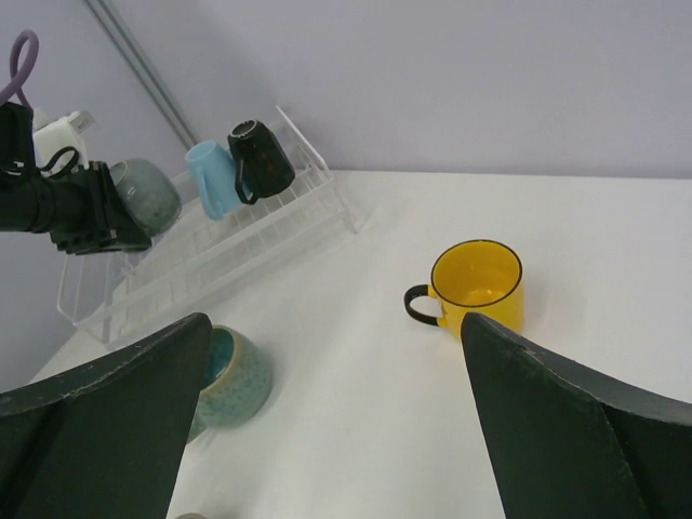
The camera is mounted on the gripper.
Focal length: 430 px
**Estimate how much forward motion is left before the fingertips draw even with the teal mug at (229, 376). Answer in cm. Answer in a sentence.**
Moving straight along its axis, the tool tip reaches the level of the teal mug at (229, 376) after 11 cm.

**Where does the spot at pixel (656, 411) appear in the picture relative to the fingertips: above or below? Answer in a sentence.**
The spot at pixel (656, 411) appears below the fingertips in the picture.

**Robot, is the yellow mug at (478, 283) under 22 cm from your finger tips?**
no

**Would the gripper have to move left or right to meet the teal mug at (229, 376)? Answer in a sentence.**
In this image, the teal mug at (229, 376) sits on the gripper's left.

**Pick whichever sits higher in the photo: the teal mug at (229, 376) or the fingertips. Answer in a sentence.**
In the photo, the fingertips appear higher than the teal mug at (229, 376).

